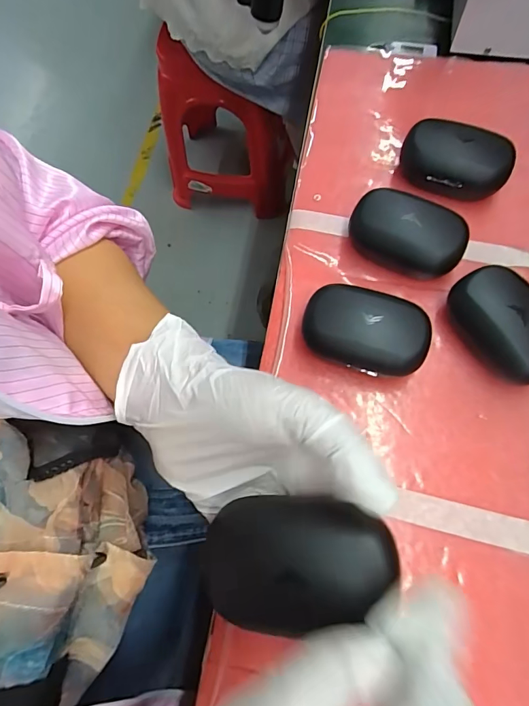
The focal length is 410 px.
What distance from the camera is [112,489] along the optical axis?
0.24 meters

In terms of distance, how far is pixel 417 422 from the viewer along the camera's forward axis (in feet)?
0.93

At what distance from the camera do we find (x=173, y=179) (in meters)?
1.31

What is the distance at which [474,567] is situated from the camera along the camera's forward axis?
251mm

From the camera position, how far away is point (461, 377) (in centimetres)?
29.6

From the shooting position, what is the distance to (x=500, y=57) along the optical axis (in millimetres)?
404

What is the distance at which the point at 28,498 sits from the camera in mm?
161

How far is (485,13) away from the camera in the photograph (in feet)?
1.24

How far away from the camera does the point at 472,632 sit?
23.9 cm

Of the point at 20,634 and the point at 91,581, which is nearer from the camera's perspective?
the point at 20,634

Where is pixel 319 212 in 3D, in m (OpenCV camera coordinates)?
(0.047, -0.120, 0.353)

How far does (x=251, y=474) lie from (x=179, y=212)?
1.31 metres

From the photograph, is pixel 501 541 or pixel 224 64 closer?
pixel 501 541

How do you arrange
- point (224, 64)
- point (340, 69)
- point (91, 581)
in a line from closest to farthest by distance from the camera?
point (91, 581), point (340, 69), point (224, 64)

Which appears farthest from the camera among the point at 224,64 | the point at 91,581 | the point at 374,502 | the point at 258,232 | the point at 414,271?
the point at 258,232

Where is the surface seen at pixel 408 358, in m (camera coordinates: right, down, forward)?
(0.096, 0.003, 0.272)

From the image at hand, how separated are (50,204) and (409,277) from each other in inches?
10.04

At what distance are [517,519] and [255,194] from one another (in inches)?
45.00

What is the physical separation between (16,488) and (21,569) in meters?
0.04

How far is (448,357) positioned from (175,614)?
29.1 centimetres

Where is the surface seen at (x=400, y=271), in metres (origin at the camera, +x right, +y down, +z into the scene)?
(0.106, -0.063, 0.321)

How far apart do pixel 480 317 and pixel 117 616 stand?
288 millimetres

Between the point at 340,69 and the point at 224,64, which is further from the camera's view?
the point at 224,64
